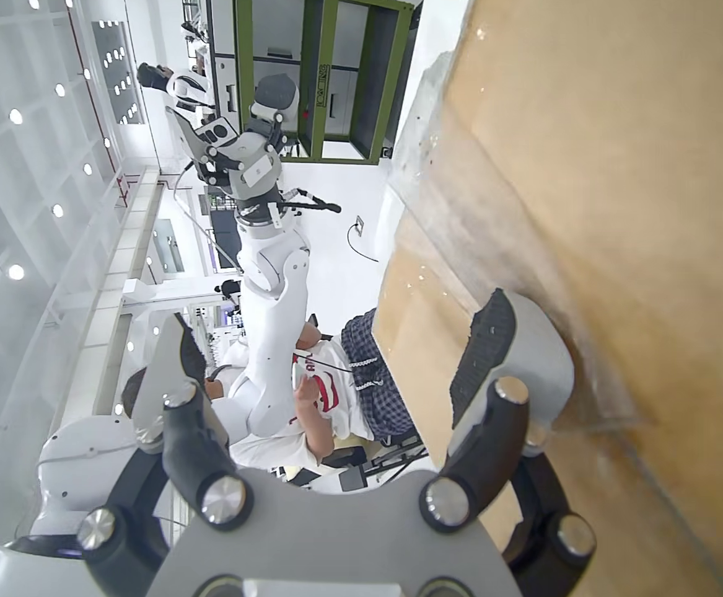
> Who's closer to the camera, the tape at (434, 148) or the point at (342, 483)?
tape at (434, 148)
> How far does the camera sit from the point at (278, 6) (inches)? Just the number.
43.0
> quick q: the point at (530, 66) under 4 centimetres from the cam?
no
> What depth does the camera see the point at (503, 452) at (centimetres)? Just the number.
6.6
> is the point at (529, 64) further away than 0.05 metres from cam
yes
